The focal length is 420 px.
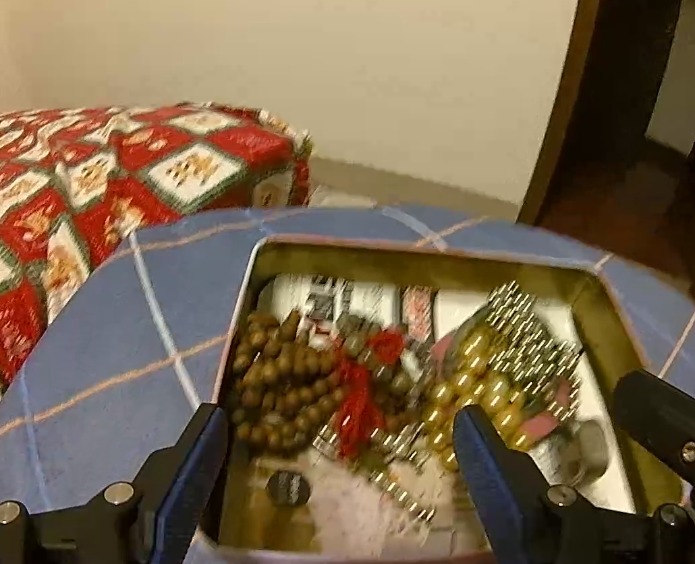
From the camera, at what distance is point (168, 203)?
1.074ft

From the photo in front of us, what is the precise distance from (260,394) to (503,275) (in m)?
0.150

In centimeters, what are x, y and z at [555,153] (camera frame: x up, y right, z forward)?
(42.4, 67.4, 118.2)

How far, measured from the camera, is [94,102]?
1482 millimetres

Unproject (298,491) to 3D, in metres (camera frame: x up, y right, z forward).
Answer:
(-0.090, -0.021, 0.161)

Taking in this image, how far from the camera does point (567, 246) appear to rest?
296 millimetres

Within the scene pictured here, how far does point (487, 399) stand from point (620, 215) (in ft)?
6.282

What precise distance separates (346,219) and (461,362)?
0.153 m

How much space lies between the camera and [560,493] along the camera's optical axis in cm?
7.1

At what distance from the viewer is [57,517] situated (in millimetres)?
62

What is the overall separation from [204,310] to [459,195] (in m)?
1.286

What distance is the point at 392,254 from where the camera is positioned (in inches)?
8.53

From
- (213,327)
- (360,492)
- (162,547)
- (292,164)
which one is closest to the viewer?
(162,547)

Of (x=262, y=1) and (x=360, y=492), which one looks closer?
(x=360, y=492)

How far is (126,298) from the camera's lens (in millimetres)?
224

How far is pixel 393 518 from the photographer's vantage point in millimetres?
155

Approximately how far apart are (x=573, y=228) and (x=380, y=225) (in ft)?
4.816

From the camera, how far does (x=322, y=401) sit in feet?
0.551

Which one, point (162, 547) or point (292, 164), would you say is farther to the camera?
point (292, 164)

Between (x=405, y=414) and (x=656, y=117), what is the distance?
3.182 m

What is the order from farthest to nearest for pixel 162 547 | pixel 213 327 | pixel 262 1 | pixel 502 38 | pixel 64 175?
pixel 262 1, pixel 502 38, pixel 64 175, pixel 213 327, pixel 162 547

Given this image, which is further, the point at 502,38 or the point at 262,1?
the point at 262,1

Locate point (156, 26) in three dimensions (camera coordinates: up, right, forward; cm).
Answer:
(95.4, -69.3, 120.0)
